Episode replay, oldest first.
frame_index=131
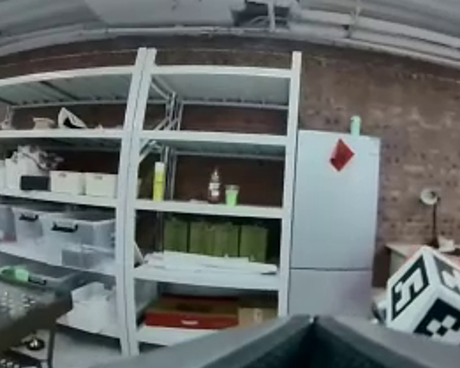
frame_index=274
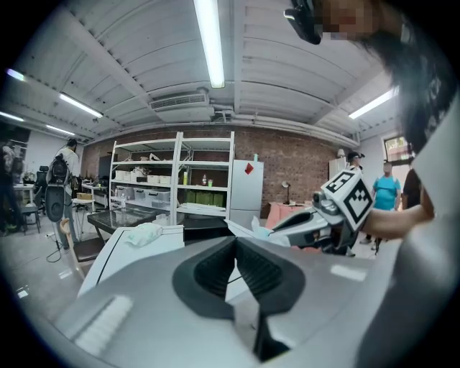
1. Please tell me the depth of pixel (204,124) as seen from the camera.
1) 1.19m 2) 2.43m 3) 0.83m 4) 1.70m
2) 2.43m
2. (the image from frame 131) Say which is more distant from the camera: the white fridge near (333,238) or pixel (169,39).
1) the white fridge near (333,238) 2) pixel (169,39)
2) pixel (169,39)
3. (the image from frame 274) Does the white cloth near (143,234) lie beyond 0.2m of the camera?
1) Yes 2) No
1) Yes
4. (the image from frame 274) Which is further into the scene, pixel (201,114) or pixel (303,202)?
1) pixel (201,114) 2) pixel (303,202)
2) pixel (303,202)
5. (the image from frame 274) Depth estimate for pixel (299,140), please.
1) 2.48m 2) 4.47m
1) 2.48m
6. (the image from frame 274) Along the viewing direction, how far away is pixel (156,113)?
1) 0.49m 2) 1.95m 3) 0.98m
2) 1.95m
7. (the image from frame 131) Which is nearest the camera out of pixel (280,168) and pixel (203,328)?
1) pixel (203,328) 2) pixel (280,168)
1) pixel (203,328)
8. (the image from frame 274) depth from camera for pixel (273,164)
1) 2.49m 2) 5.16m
1) 2.49m
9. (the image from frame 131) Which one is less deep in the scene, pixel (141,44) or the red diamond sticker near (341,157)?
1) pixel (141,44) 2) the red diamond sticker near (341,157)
2) the red diamond sticker near (341,157)
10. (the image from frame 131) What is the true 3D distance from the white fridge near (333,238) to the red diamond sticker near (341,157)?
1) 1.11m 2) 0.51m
2) 0.51m
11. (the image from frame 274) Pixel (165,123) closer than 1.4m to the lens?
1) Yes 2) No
2) No
